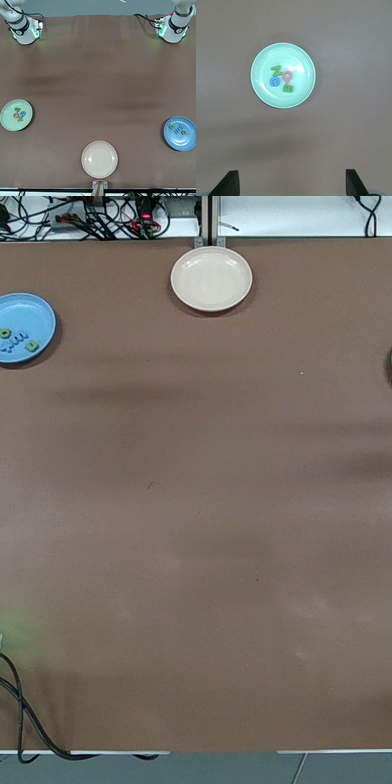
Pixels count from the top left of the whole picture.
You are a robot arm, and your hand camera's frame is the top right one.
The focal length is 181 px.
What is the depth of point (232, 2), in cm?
55.0
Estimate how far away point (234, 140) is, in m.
0.606
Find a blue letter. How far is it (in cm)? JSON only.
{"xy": [274, 81], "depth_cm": 57.4}
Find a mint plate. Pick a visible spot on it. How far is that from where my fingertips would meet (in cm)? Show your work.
Where the fingertips would meet: pixel (292, 172), depth ≈ 16.4 cm
Mint plate: pixel (264, 93), depth ≈ 57.3 cm
Ahead = object depth − fingertip depth = 57.3 − 16.4 = 40.9 cm
Right of the fingertips ≈ -11.6 cm
Down from the fingertips ≈ -10.4 cm
Total distance = √(ahead² + right² + down²) = √(40.9² + (-11.6)² + (-10.4)²) = 43.8 cm
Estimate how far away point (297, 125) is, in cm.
59.9
